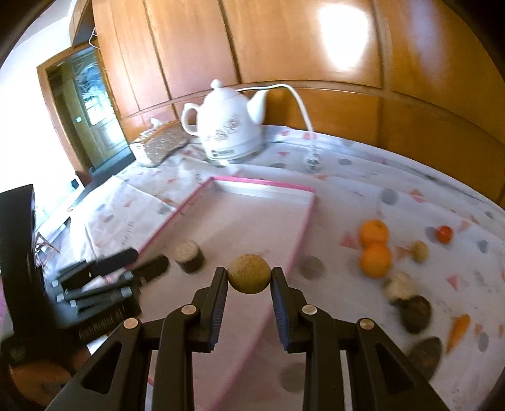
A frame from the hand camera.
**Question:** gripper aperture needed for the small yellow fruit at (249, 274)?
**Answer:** 2.5cm

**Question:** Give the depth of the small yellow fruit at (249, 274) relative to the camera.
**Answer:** 10.7cm

